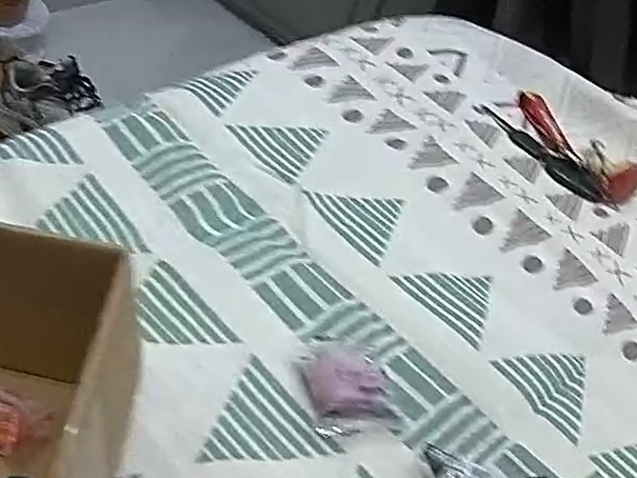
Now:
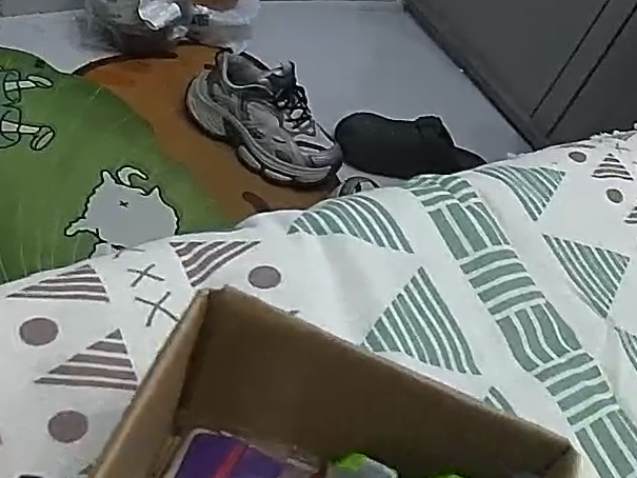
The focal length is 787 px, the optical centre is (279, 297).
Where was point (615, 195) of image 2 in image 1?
[315, 80]
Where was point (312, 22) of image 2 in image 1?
[109, 21]
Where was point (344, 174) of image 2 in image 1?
hidden
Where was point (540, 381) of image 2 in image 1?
[215, 248]
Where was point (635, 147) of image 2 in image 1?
[347, 38]
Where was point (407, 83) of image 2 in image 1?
[211, 57]
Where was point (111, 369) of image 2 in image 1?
out of view
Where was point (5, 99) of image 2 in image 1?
out of view
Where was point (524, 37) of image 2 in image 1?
out of view
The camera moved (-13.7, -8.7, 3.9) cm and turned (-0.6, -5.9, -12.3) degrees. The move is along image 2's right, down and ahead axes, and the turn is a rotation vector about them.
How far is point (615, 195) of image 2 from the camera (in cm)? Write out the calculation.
Match in image 1: (315, 80)
Lens distortion: too large to triangulate
Depth ≈ 58.3 cm
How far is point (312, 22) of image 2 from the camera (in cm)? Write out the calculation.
Match in image 1: (109, 21)
Lens distortion: too large to triangulate
Depth ≈ 155.9 cm
